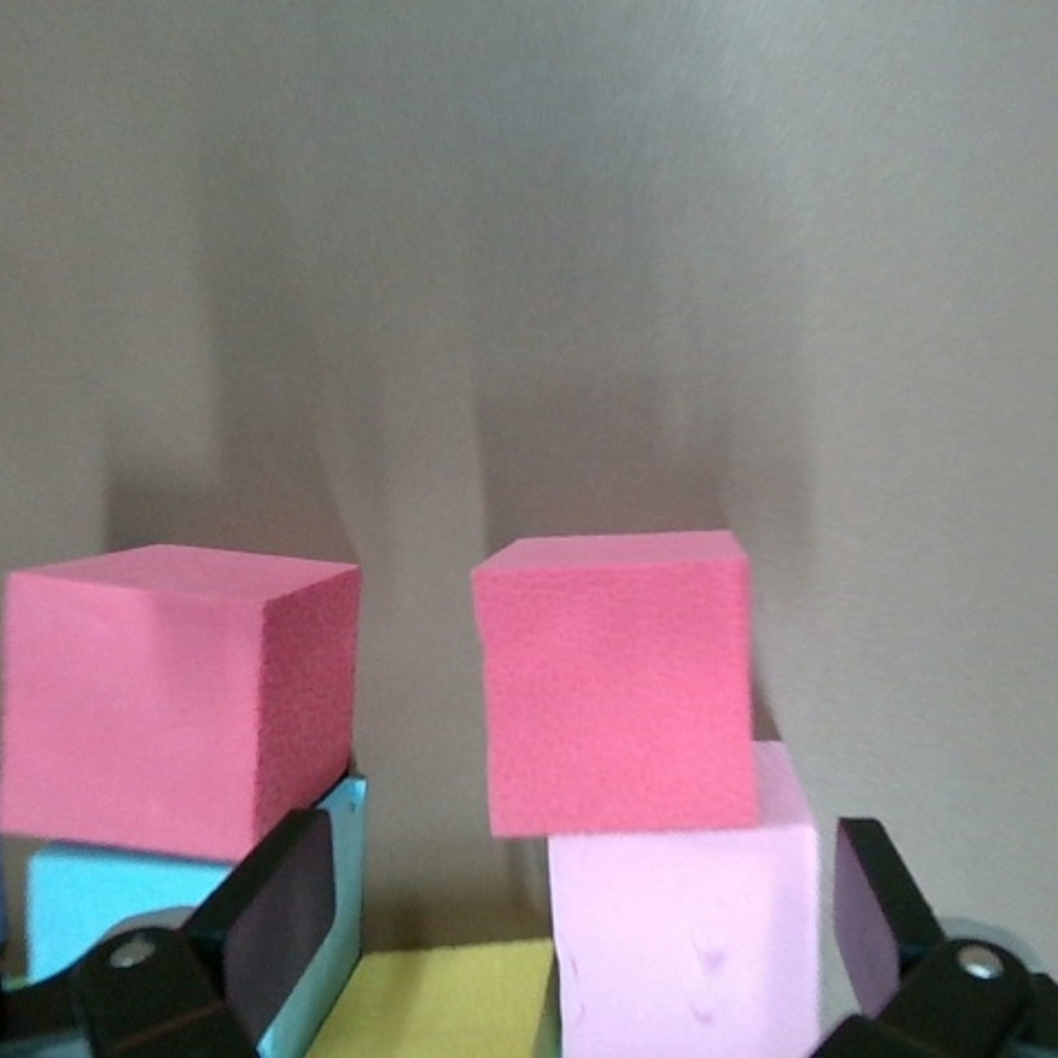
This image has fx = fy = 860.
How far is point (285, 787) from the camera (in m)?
0.206
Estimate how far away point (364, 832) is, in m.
0.251
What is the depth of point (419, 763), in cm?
24.9
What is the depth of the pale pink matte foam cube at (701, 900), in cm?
19.0
